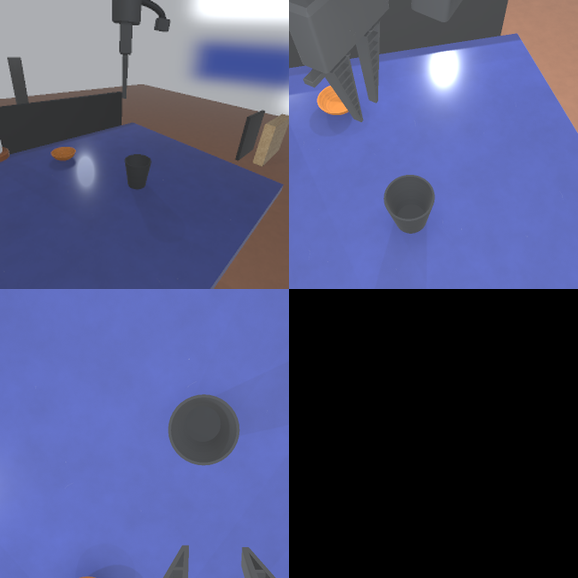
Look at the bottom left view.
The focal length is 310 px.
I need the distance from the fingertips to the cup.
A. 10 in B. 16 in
A

